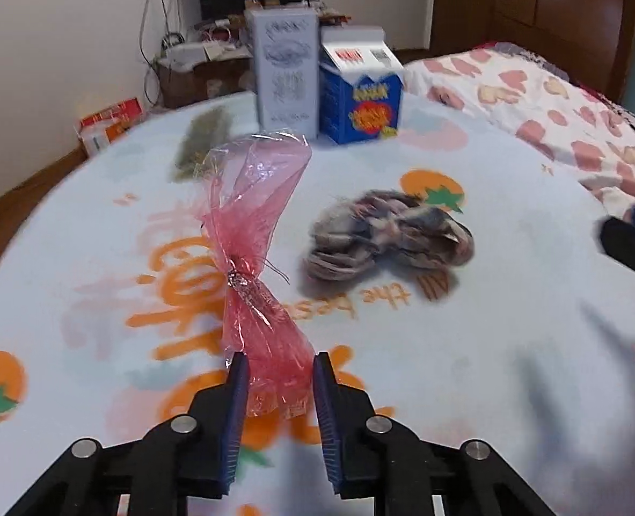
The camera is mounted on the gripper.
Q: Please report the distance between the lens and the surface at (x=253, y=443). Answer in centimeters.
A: ~12.7 cm
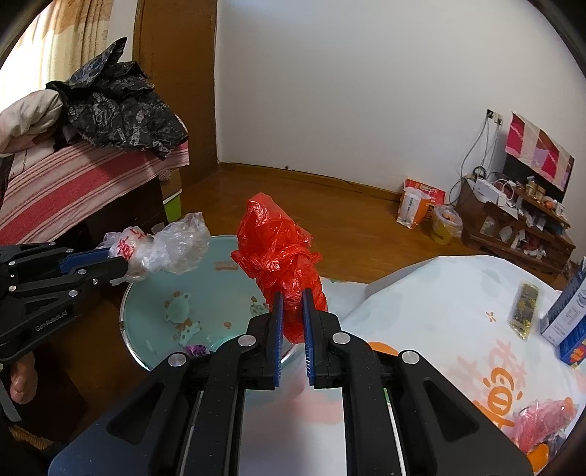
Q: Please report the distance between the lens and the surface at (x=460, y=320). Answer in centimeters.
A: ~18.8 cm
